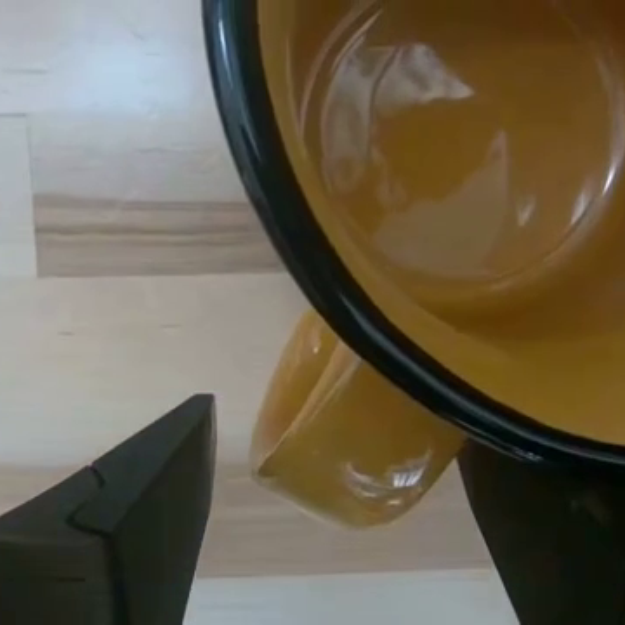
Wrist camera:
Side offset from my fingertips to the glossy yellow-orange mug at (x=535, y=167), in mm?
My estimate is 54 mm right.
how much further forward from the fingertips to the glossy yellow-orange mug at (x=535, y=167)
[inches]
Roughly 2.0 in ahead of the tips.
